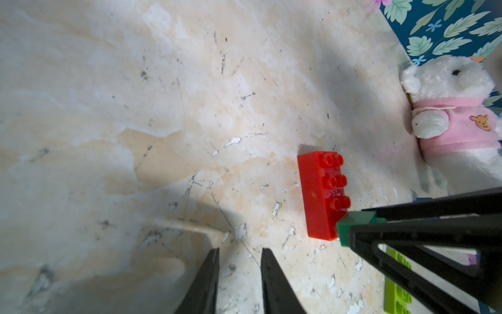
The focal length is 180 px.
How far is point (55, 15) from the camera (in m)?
0.080
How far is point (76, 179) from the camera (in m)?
0.074
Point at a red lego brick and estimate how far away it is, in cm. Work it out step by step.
Position in the image: (326, 203)
Edge pixels: (303, 198), (344, 193)
Size in pixels = sqrt((344 - 303)^2 + (198 - 193)^2) = 41 px
True size ≈ 3.2 cm
Distance = focal length * true size / size in pixels = 180 * 3.2 / 41 = 14.0 cm
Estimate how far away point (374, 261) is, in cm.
9.5
